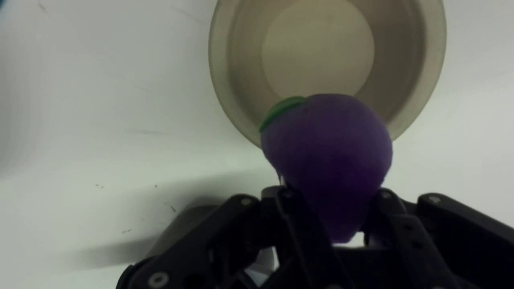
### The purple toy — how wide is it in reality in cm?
5.1

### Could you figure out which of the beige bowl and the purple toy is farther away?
beige bowl

